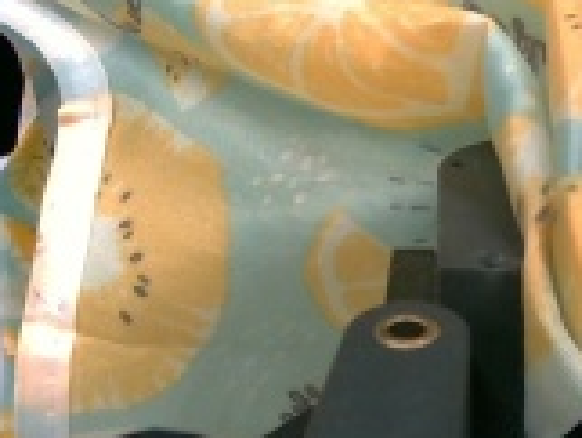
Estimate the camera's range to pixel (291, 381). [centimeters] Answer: 13.7cm
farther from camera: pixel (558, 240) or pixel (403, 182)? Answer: pixel (403, 182)
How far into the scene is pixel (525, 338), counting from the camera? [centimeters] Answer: 7.8cm
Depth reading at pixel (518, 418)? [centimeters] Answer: 7.9cm
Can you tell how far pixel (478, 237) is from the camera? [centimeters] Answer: 8.4cm
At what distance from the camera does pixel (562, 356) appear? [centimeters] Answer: 7.4cm
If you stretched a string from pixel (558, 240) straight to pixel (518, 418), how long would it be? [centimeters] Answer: 1.9cm
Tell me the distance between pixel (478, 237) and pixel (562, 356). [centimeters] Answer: 1.6cm
